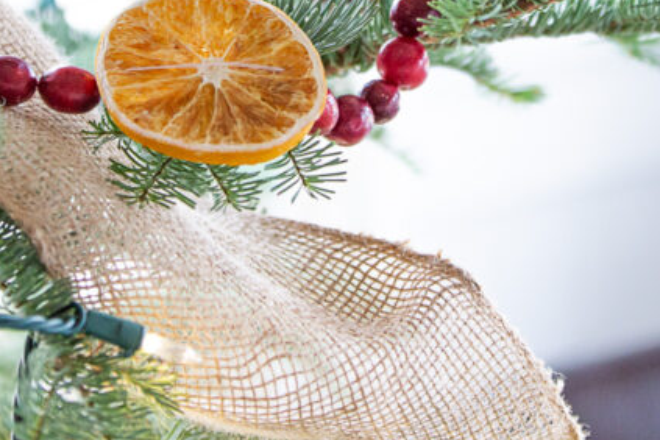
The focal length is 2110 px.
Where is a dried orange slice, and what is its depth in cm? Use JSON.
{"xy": [209, 77], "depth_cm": 60.9}
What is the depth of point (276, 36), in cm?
61.8
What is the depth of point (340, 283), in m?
0.643
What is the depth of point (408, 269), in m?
0.643
